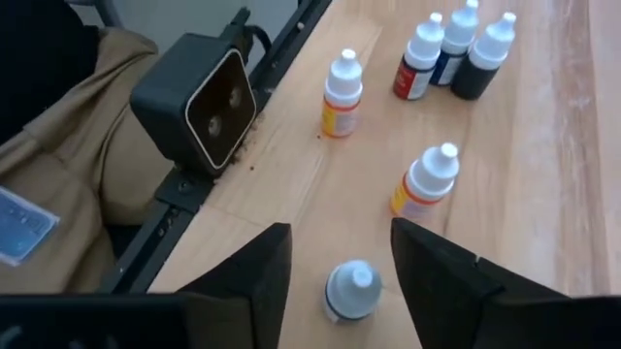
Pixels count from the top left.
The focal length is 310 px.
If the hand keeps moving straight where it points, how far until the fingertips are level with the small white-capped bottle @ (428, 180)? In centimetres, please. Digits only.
1.7

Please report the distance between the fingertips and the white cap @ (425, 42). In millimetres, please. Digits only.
109

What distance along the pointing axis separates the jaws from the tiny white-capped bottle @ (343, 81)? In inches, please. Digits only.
2.1

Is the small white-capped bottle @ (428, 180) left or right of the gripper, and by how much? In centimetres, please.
right 3.4

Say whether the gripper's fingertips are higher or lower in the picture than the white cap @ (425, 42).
lower

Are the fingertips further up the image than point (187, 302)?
yes

